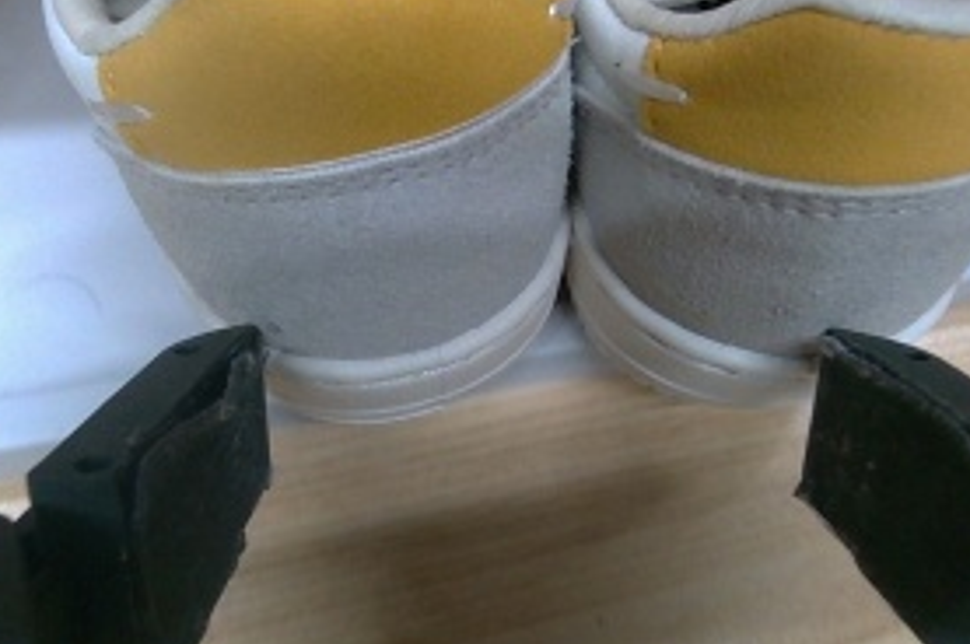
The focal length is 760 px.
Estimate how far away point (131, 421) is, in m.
0.071
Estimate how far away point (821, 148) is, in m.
0.083
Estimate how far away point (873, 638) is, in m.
0.122
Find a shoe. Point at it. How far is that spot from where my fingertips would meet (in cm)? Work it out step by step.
Where the fingertips would meet: at (530, 379), depth ≈ 11.4 cm
Shoe: at (320, 68), depth ≈ 6.7 cm
Ahead = object depth - fingertip depth = 6.7 - 11.4 = -4.7 cm
Right of the fingertips ≈ -2.2 cm
Down from the fingertips ≈ -3.1 cm
Straight-line distance = sqrt(ahead^2 + right^2 + down^2) = sqrt((-4.7)^2 + (-2.2)^2 + (-3.1)^2) = 6.0 cm
